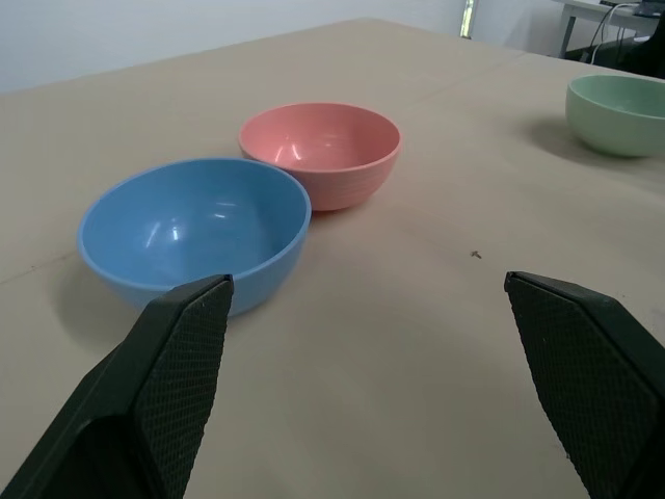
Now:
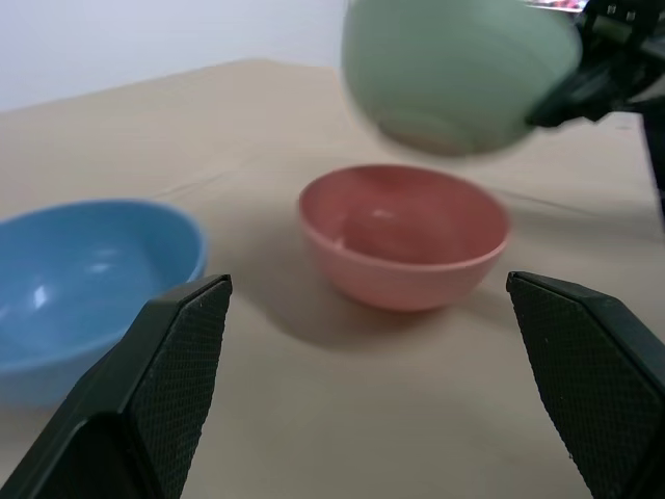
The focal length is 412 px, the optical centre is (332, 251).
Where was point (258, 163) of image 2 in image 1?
hidden
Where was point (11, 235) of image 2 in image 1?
[157, 181]
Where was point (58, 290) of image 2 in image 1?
[187, 231]
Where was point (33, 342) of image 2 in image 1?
[166, 271]
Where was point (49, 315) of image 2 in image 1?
[178, 251]
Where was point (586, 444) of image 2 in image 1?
on the gripper
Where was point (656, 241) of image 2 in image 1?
out of view
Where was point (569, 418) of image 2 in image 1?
on the gripper
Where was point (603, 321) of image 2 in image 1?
on the gripper
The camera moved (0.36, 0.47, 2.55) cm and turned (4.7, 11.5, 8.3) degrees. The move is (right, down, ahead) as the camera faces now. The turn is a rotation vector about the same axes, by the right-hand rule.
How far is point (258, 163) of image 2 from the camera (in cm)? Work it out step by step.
Same point in image 1: hidden, so can't triangulate
Depth ~ 44.4 cm
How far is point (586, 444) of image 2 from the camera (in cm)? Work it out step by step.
Same point in image 1: it moves with the camera, so can't triangulate
Depth ~ 7.3 cm
